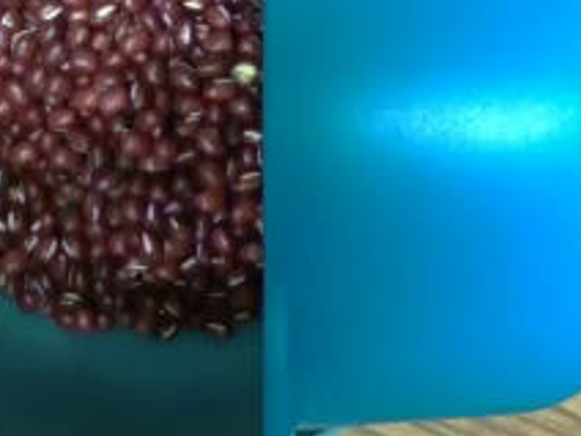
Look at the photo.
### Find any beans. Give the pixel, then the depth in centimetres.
(94, 102), 21.3 centimetres

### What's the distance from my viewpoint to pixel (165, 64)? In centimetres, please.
About 21.6 centimetres.

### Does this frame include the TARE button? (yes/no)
No.

